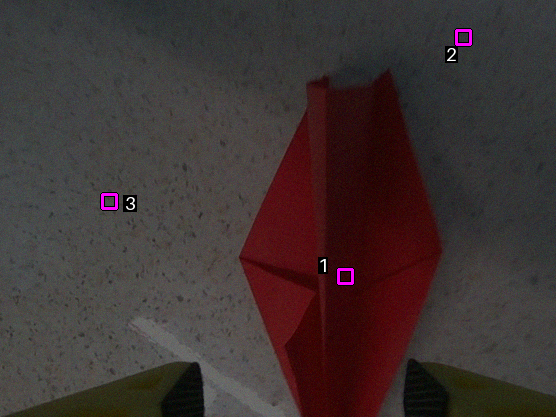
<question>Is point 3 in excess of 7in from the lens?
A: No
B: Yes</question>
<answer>B</answer>
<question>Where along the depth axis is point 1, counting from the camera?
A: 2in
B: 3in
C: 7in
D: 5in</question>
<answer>C</answer>
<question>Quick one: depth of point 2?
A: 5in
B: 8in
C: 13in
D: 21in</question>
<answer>B</answer>
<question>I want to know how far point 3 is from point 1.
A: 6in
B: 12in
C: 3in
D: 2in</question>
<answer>A</answer>
